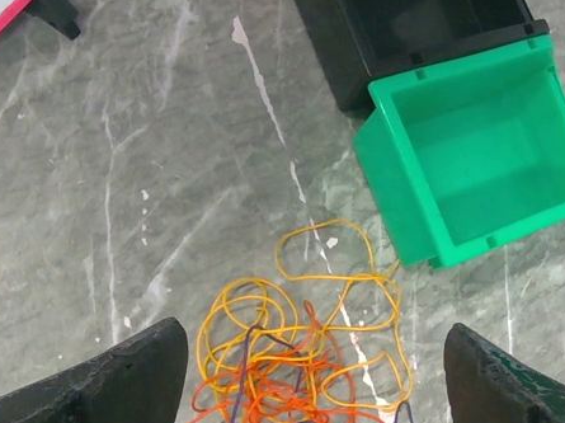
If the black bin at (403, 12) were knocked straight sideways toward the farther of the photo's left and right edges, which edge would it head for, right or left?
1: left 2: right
1
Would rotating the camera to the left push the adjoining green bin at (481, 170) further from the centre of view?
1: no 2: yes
2
